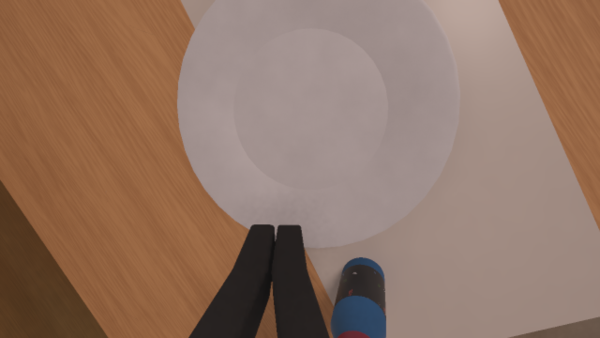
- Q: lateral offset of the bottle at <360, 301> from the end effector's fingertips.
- 5.2cm right
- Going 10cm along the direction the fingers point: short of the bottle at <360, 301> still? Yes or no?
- no
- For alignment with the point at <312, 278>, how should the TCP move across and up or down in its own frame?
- 1.8cm right; 17.6cm down
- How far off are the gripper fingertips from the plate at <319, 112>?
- about 19.8cm
